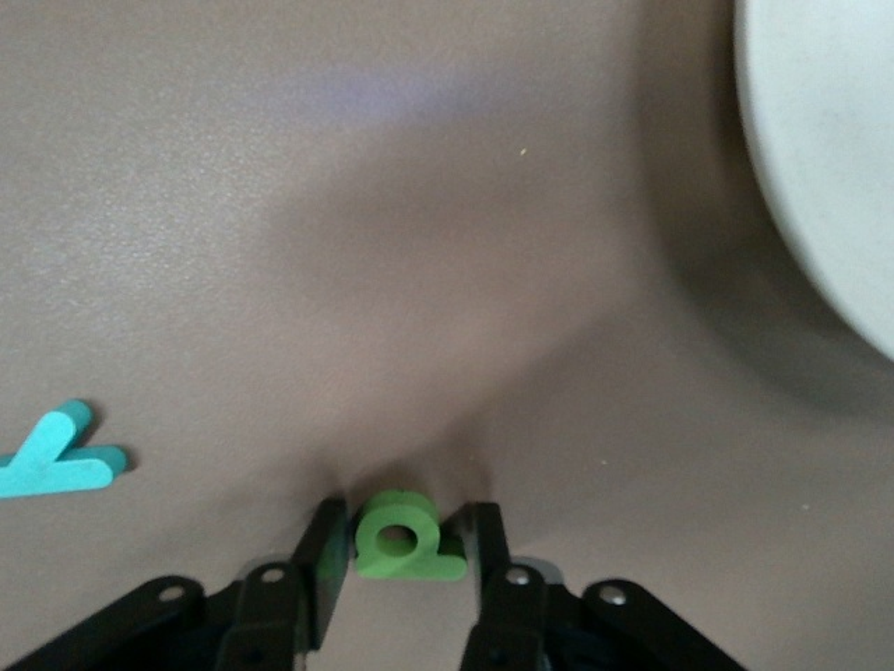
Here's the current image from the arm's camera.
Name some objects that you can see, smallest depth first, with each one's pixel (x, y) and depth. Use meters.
- white round plate: [816, 77]; 0.129 m
- turquoise plastic letter: [48, 462]; 0.138 m

